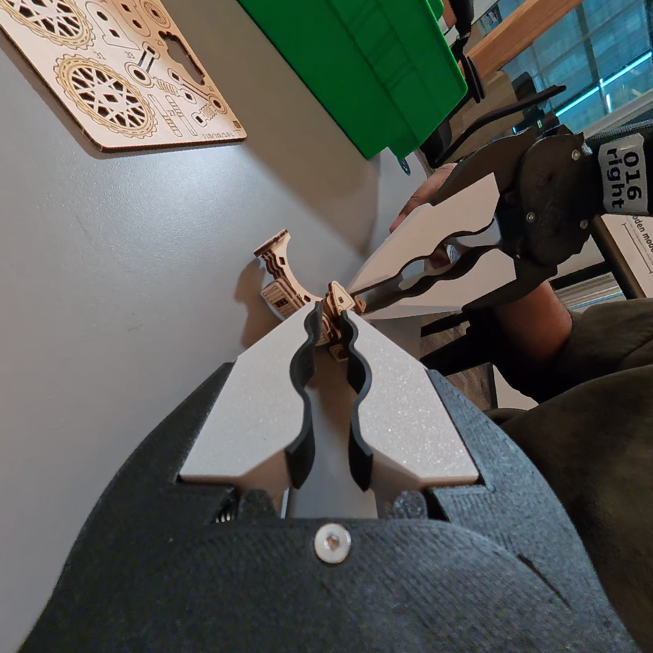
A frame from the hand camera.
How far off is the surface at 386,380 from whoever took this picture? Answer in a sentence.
From the viewpoint of this photo, the surface at 386,380 is 89 millimetres away.
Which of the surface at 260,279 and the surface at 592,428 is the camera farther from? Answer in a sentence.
Of the pair the surface at 260,279 and the surface at 592,428, the one farther out is the surface at 592,428.
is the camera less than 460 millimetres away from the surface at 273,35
yes
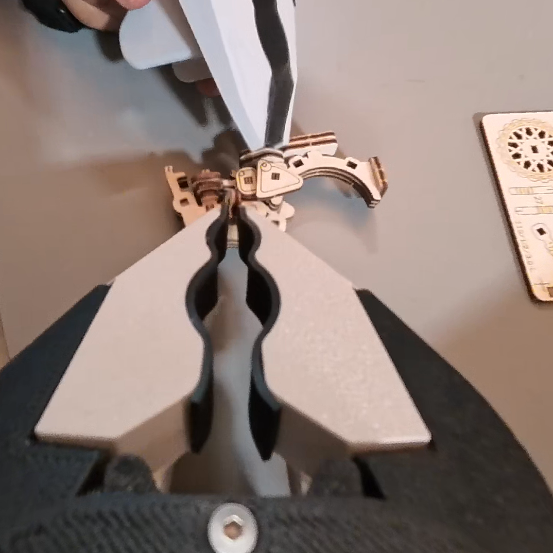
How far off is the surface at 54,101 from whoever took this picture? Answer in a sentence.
From the viewpoint of this photo, the surface at 54,101 is 191 millimetres away.
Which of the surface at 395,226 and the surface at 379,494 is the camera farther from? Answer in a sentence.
Of the pair the surface at 395,226 and the surface at 379,494, the one farther out is the surface at 395,226.
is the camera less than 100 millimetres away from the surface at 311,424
yes
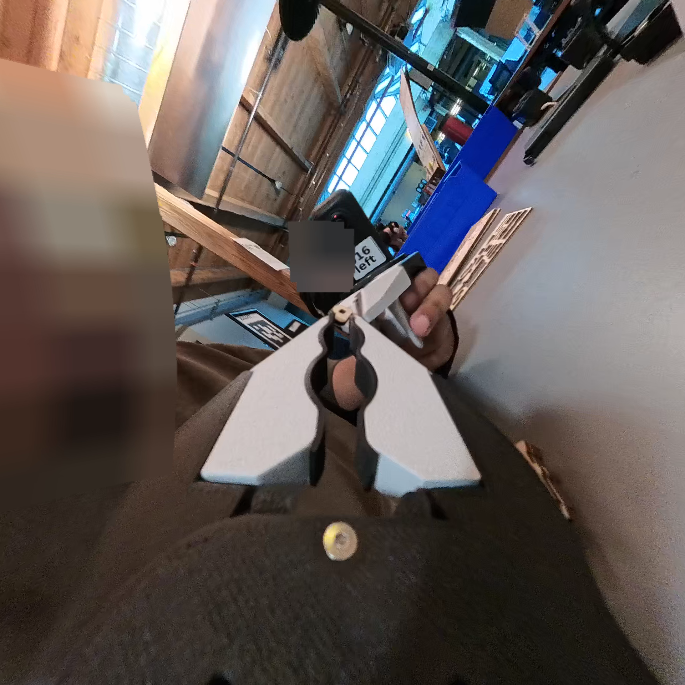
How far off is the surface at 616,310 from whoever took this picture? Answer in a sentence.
From the viewpoint of this photo, the surface at 616,310 is 158 millimetres away.
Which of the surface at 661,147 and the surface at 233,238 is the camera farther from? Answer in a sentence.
Of the pair the surface at 661,147 and the surface at 233,238, the one farther out is the surface at 233,238.
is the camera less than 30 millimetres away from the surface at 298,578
no
